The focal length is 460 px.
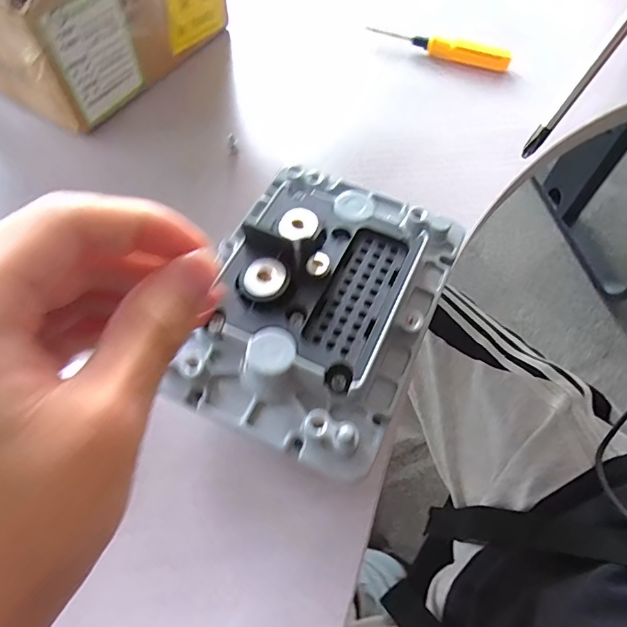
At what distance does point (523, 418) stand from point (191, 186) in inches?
15.06

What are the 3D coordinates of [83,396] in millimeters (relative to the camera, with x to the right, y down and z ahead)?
(-52, 19, 105)

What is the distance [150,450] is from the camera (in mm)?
229

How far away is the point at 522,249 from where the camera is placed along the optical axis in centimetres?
115.2

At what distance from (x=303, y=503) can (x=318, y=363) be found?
0.076m

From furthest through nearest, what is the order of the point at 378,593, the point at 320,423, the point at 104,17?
the point at 378,593 → the point at 104,17 → the point at 320,423

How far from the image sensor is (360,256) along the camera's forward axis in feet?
0.746

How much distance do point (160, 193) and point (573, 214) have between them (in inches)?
45.39

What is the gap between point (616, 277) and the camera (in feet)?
3.699

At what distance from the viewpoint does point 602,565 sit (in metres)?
0.328

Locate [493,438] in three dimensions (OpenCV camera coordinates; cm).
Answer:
(17.7, 12.2, 45.4)

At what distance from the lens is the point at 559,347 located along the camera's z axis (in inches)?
41.14

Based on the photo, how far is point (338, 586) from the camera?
20.5 cm

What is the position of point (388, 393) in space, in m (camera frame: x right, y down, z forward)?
(0.034, 0.036, 0.208)

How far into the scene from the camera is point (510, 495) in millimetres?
427

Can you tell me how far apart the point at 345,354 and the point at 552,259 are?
111.5 centimetres

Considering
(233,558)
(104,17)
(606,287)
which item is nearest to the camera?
(233,558)

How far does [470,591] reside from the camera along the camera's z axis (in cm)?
39.0

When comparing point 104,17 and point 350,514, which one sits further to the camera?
point 104,17

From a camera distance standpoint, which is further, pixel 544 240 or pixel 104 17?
pixel 544 240

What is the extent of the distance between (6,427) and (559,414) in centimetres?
45.1

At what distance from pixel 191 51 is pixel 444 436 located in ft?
1.447

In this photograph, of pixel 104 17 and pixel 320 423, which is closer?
pixel 320 423
